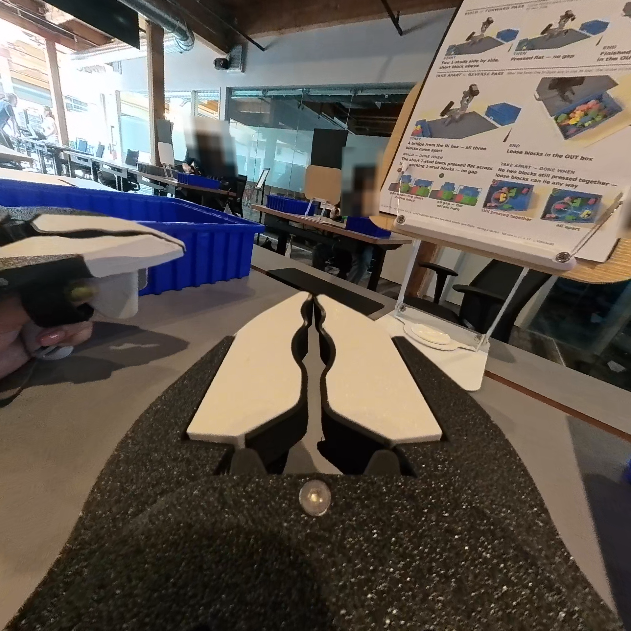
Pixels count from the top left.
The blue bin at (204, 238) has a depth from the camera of 41 centimetres.
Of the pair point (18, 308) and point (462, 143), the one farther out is point (462, 143).
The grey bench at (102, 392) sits 21 centimetres from the camera.
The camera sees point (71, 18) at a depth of 475 centimetres.
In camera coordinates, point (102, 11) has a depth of 355 centimetres.
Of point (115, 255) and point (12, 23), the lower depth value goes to point (115, 255).
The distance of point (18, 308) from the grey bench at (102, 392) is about 8 centimetres.
